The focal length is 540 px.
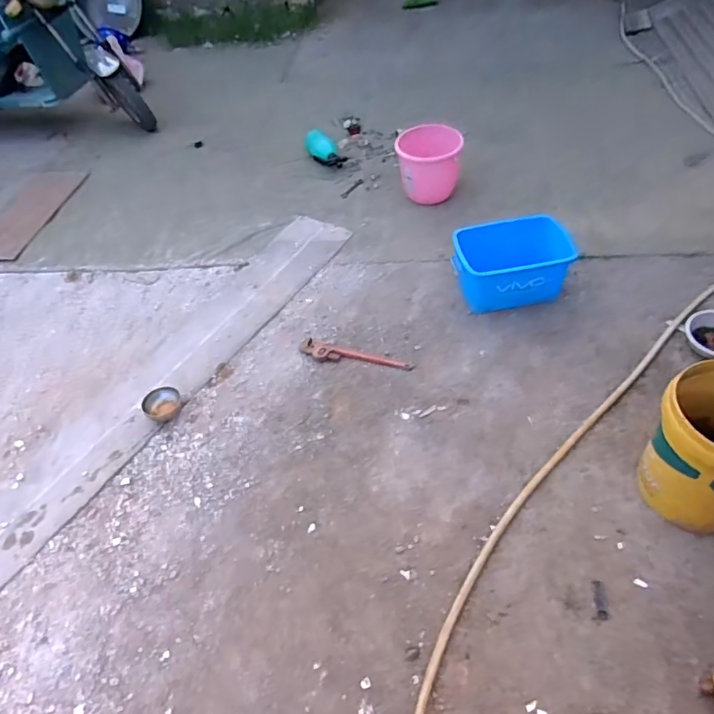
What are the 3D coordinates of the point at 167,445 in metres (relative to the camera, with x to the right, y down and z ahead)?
(-0.598, 0.278, 1.696)

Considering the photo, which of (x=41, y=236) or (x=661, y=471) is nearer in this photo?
(x=661, y=471)

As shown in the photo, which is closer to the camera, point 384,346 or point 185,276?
point 384,346

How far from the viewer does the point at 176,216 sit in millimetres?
2472

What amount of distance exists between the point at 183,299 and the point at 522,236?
1.323 m

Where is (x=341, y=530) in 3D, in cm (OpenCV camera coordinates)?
(-4.2, 47.8, 148.5)

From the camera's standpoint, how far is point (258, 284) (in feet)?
7.095

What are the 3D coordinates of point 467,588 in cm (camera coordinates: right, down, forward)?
(28.3, 59.4, 138.0)

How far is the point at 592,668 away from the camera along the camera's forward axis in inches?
47.56

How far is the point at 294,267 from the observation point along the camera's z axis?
7.283 feet

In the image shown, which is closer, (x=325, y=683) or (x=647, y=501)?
(x=325, y=683)

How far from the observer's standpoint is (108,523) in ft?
5.068

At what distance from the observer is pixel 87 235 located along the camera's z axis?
7.869ft

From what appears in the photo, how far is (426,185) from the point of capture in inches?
93.07

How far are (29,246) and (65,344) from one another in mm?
654

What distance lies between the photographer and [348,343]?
1966mm

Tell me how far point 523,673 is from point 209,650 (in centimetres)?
74.3

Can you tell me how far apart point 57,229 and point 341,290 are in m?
1.378

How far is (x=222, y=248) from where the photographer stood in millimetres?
2330

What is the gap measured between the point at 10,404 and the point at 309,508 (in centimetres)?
114.9

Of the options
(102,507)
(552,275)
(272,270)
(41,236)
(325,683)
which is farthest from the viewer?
(41,236)

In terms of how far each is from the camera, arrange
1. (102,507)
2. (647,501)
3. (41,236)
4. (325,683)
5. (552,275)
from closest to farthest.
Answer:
(325,683), (647,501), (102,507), (552,275), (41,236)

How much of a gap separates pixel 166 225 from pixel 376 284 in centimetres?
102.4
